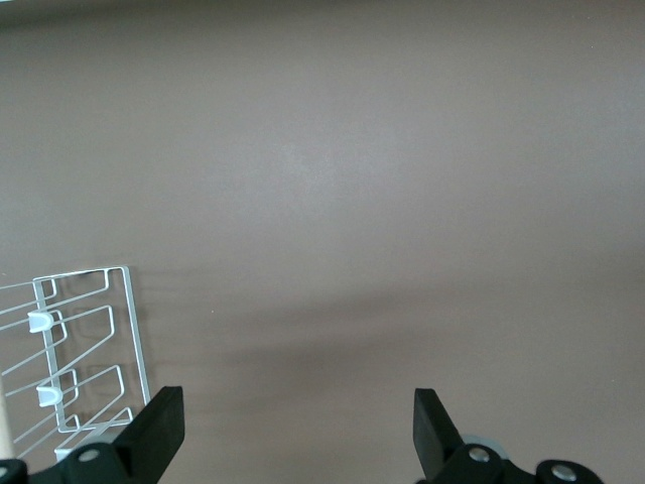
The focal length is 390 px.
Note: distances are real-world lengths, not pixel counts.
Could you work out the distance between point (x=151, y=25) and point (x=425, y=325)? 56.2 centimetres.
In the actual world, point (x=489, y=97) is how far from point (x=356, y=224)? 25.1 centimetres.
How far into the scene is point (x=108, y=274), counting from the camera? 55.2 centimetres.
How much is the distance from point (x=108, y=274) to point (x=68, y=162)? 16.6 centimetres.
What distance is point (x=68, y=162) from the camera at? 54.3 centimetres.
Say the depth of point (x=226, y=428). 56.6 centimetres.
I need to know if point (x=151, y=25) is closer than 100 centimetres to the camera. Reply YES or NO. YES.
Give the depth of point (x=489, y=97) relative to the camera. 53.1 centimetres.
